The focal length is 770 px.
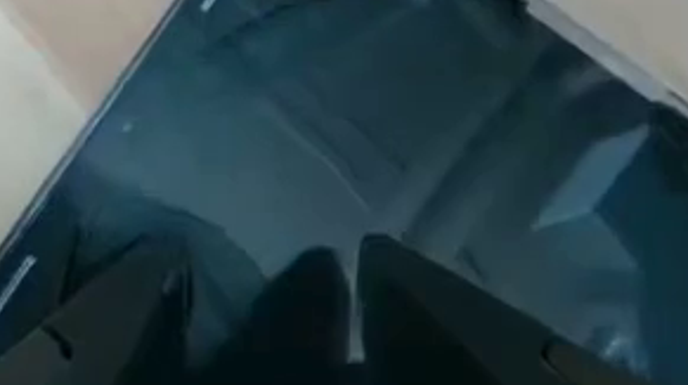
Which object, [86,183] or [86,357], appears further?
[86,183]

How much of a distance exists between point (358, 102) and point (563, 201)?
0.047 meters

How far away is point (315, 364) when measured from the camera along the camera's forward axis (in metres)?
0.136

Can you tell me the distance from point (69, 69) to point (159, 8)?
0.021 m

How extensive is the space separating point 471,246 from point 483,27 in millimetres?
47

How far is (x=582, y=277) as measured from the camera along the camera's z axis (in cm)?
16.3

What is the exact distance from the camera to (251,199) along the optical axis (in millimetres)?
139

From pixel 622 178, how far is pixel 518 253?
0.104 feet

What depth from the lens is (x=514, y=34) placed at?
17.0 centimetres

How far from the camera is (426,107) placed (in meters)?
0.158

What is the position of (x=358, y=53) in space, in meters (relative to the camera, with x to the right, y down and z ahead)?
(0.002, -0.028, 0.154)

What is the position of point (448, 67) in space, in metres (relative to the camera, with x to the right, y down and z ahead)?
(0.021, -0.026, 0.162)

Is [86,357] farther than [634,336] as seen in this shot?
No

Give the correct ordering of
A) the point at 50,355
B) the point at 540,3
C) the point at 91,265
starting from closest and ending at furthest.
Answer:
the point at 50,355 → the point at 91,265 → the point at 540,3

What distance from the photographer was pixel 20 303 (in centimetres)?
11.8

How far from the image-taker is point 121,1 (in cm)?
13.5

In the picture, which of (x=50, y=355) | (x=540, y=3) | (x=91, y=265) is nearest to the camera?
(x=50, y=355)

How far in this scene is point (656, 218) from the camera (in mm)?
174

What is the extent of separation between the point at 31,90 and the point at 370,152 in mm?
64

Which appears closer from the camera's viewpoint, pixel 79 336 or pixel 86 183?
pixel 79 336

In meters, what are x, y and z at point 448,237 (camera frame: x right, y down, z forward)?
(0.019, 0.008, 0.153)

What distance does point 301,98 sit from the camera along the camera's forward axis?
0.147 m
